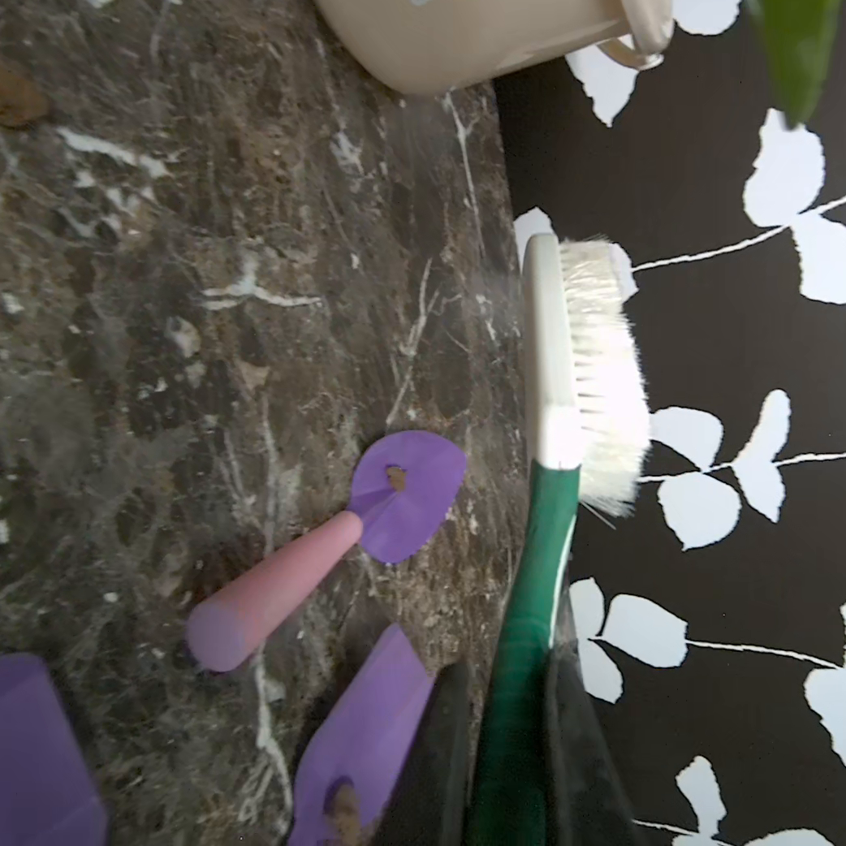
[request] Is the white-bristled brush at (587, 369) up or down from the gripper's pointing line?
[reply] Up.
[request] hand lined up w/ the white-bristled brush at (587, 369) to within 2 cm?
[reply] No.
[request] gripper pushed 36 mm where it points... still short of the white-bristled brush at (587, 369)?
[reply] Yes.
